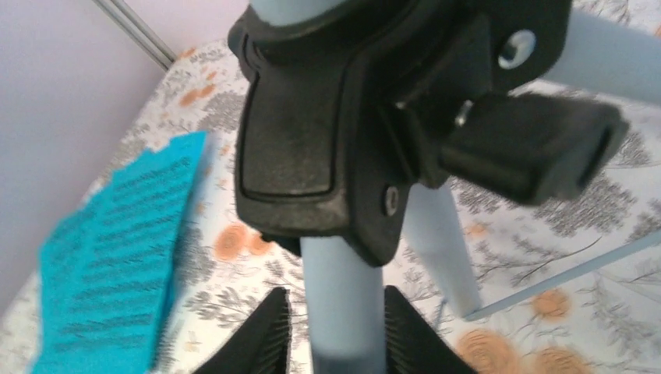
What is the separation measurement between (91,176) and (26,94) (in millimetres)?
155

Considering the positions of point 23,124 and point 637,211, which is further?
point 23,124

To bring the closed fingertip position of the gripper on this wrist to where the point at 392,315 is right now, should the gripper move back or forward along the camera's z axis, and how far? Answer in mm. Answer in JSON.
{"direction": "back", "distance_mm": 19}

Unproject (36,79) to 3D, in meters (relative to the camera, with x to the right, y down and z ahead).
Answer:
(-0.471, -0.177, 0.528)

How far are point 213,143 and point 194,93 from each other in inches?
6.28

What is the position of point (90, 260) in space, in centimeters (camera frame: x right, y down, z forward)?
(-32.2, 9.4, 44.3)

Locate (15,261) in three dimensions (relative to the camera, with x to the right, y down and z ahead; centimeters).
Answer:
(-48.6, 11.0, 51.1)

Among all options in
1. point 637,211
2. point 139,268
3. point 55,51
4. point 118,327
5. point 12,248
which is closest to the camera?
point 637,211

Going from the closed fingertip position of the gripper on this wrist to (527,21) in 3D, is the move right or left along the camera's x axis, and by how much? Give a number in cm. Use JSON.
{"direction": "right", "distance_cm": 2.8}

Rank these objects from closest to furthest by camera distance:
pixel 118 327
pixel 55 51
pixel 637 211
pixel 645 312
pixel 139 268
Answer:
pixel 645 312
pixel 637 211
pixel 118 327
pixel 139 268
pixel 55 51

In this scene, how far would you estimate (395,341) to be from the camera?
7.0cm

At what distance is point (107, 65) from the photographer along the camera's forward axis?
61.9 centimetres

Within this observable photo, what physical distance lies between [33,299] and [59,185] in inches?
7.65

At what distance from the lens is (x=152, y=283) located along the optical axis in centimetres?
36.7

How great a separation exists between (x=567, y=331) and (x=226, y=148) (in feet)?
1.31

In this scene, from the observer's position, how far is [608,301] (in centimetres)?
20.1

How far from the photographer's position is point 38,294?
0.46 m

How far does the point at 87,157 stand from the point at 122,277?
1.036ft

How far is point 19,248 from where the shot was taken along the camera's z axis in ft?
1.69

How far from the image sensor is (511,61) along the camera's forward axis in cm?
5.4

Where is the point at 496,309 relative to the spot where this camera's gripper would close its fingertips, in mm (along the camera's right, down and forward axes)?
(109, 47, 128)

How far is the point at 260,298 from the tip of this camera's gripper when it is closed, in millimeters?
230

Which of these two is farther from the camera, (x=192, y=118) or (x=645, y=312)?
(x=192, y=118)

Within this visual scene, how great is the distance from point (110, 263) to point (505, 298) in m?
0.45

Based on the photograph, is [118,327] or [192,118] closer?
[118,327]

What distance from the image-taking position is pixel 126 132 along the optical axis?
2.127 ft

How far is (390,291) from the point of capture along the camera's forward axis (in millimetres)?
88
